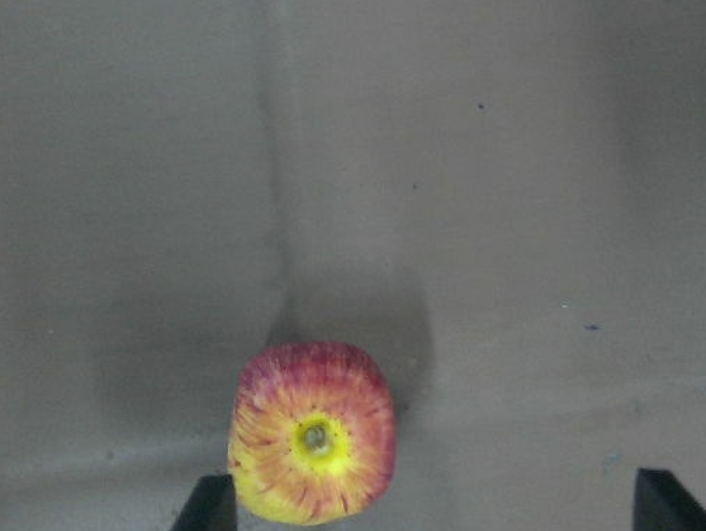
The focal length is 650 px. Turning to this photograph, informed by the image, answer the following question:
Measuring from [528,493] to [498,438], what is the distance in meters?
0.028

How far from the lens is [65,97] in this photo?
0.971ft

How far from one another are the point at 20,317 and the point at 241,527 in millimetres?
134

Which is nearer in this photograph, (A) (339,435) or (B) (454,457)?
(A) (339,435)

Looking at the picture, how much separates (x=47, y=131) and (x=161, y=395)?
5.03 inches

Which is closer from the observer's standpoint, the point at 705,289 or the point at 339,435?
the point at 339,435

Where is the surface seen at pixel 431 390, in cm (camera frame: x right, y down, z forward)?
(3.5, 5.6, 29.0)

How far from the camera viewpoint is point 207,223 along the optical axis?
293mm

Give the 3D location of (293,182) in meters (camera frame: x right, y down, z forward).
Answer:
(-0.027, -0.037, 0.293)

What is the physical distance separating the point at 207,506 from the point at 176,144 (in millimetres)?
198

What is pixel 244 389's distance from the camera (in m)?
0.244

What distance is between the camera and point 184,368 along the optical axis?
0.293 m

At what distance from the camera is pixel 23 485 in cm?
29.5

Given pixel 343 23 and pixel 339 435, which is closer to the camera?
pixel 339 435

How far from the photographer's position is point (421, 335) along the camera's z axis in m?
0.291

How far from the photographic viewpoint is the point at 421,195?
0.958 feet

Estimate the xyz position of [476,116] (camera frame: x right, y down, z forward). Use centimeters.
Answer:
(5.6, -6.8, 29.2)

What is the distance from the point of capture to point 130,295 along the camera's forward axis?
29.5cm

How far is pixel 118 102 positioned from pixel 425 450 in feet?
0.679

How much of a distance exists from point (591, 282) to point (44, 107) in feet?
0.847

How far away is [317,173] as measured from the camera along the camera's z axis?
0.293 m
